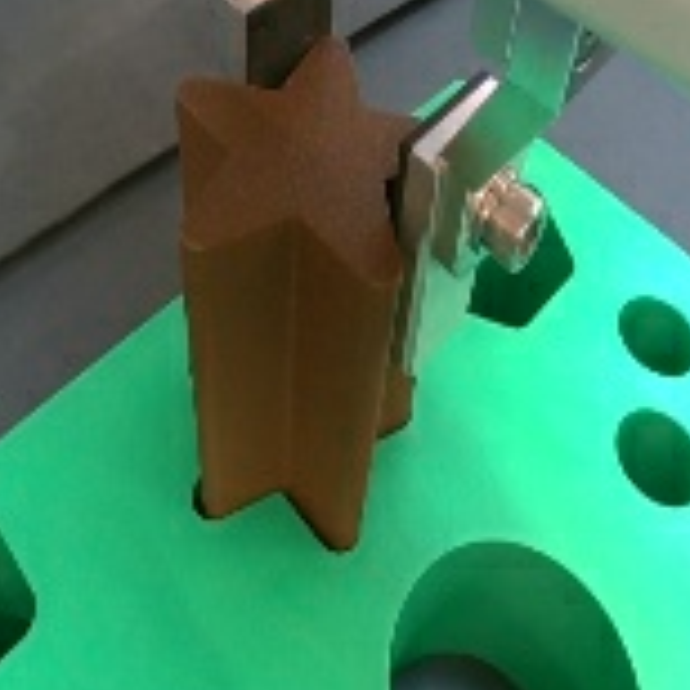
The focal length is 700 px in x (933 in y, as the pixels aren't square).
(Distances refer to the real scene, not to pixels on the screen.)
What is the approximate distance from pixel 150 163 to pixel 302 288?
0.189m

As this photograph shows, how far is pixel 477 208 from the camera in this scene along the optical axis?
0.371 ft

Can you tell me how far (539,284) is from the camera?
0.227m

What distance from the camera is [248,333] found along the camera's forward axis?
0.126 meters

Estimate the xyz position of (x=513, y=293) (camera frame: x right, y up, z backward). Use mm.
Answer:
(55, 13, -238)

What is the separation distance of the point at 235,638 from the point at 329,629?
0.020m

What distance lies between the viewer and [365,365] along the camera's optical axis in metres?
0.122

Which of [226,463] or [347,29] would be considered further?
[347,29]

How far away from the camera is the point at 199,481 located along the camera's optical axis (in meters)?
0.160

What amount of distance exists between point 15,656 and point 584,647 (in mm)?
125

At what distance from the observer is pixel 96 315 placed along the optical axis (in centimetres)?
24.8

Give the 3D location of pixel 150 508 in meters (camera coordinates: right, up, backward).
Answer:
(-0.044, -0.028, -0.154)

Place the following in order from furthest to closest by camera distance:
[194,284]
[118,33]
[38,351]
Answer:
[118,33] → [38,351] → [194,284]

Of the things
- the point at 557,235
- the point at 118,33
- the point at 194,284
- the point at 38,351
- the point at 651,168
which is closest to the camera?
the point at 194,284

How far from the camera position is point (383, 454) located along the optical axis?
16.8 cm

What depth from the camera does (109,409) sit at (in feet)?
0.545

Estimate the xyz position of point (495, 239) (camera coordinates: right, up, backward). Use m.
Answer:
(0.024, 0.012, -0.115)

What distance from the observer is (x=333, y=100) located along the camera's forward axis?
13.6cm

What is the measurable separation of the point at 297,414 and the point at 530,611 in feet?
0.244

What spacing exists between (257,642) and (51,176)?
0.575ft

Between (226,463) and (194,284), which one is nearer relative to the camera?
(194,284)

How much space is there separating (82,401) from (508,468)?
0.103 meters
